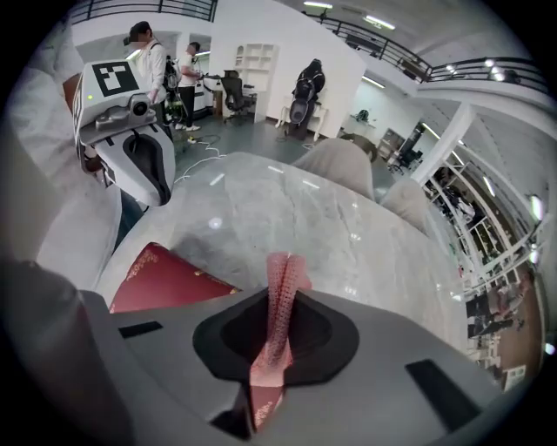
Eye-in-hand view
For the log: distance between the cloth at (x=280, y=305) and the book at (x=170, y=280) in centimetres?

Approx. 13.3 centimetres.

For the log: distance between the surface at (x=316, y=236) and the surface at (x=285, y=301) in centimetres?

Approx. 18.3 centimetres.

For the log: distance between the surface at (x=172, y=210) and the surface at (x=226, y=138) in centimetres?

Approx. 235.7 centimetres.

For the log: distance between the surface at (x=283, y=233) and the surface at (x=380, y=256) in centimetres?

Approx. 23.4 centimetres.

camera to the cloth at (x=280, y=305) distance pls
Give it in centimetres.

Approx. 8.1 centimetres.

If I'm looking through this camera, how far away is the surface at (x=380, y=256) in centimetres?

Approx. 25.5 centimetres.

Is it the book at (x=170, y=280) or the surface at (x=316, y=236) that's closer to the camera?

The book at (x=170, y=280).

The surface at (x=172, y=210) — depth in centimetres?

Approx. 21.6 centimetres.

